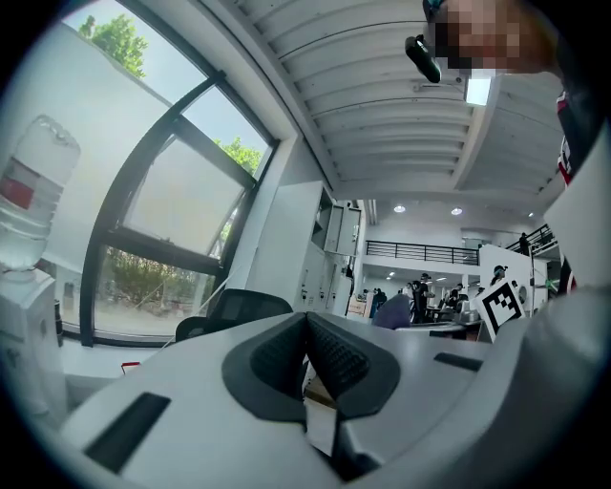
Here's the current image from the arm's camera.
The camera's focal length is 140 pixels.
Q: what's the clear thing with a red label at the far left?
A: it's a large water bottle sitting on a dispenser.
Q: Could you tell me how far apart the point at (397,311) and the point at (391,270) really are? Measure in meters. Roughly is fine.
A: roughly 7.9 metres
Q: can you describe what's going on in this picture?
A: it's a fisheye view of a bright indoor workspace, with a gripper's dark jaws in front and big dark-framed windows on one side. a person with a blurred face leans in at the top right, and there are more people and a railed upper level in the background. the ceiling is white and ridged, and some greenery shows outside.
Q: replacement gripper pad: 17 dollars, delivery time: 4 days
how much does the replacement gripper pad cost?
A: 17 dollars
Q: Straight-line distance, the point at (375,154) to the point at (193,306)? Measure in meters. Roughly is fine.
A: They're about 2.9 metres apart.
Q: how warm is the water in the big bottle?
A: can't tell from a photo
